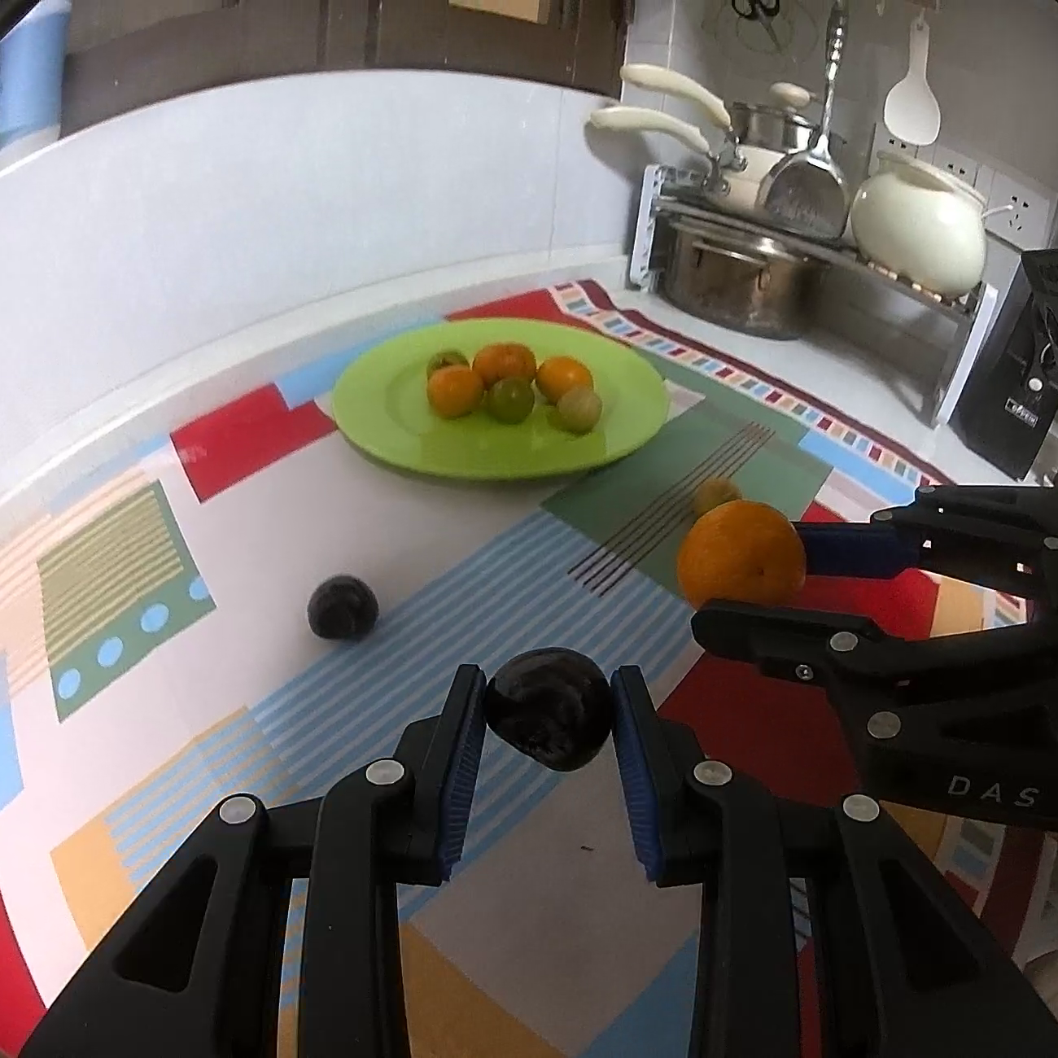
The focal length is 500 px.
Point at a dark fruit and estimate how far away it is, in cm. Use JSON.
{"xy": [546, 699], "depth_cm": 10.6}
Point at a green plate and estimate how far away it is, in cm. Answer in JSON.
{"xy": [379, 398], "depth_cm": 30.0}
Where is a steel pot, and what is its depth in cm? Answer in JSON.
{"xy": [741, 281], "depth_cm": 44.2}
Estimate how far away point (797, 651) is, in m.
0.111
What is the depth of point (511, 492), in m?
0.261
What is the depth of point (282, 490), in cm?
25.2
